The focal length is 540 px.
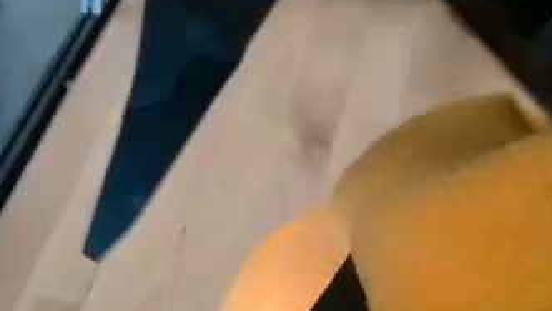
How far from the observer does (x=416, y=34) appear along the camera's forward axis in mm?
506

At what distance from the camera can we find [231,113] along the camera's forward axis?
1.531 ft

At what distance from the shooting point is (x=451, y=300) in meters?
0.07

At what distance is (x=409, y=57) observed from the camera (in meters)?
0.49

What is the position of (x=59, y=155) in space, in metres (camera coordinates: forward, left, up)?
(0.456, 0.177, -0.001)

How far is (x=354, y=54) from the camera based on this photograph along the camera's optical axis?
0.50 metres

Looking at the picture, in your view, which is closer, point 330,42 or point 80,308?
point 80,308

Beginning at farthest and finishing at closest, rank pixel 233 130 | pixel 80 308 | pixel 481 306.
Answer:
pixel 233 130 → pixel 80 308 → pixel 481 306

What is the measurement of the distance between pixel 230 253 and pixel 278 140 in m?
0.11

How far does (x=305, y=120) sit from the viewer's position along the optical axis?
0.46m

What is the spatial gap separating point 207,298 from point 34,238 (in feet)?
0.47

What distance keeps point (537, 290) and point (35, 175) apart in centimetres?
44.5

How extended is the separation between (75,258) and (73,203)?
1.86 inches

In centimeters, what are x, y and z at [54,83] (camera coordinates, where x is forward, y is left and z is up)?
(49.4, 19.4, 6.1)

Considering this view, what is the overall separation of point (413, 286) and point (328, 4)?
0.49 meters

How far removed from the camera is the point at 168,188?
1.413 feet

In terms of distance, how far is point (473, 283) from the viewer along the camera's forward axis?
0.213 ft

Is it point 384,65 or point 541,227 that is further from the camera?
point 384,65

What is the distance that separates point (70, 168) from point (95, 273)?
0.10 meters

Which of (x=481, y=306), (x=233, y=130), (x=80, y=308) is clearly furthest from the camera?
(x=233, y=130)

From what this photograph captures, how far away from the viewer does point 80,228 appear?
416mm

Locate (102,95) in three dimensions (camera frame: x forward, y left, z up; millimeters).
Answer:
(488, 150, 51)

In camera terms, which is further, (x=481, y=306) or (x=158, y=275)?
(x=158, y=275)
